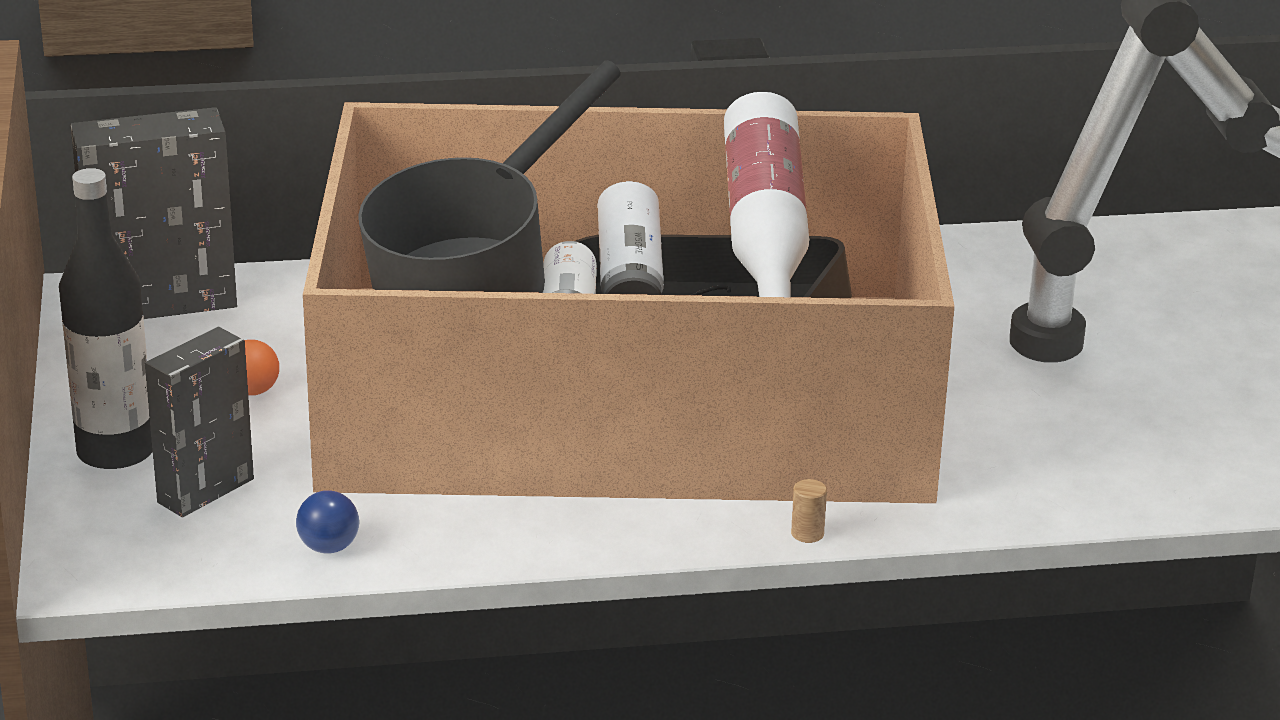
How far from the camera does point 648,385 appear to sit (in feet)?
8.383

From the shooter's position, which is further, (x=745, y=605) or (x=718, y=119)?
(x=745, y=605)

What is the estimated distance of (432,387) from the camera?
255.7 cm

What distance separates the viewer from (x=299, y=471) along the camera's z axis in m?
2.650

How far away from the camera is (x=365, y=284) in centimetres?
294.8

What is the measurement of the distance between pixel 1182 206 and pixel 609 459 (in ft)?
3.368

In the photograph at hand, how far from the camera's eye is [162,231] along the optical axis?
9.327ft

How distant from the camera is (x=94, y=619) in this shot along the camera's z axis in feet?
8.057

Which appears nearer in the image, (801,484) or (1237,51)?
(801,484)

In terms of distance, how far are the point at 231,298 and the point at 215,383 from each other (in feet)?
1.227

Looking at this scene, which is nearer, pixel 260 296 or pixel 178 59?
pixel 260 296

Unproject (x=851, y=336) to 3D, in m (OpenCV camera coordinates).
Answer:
(0.196, -0.022, 2.526)

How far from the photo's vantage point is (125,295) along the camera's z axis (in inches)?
100.86

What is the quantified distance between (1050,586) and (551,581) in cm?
124.8

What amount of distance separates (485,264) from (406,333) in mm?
97

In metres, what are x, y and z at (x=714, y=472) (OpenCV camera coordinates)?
(0.071, 0.108, 2.606)

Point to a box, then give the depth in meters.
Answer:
[167, 204], 2.829 meters

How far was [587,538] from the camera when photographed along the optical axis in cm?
256.3
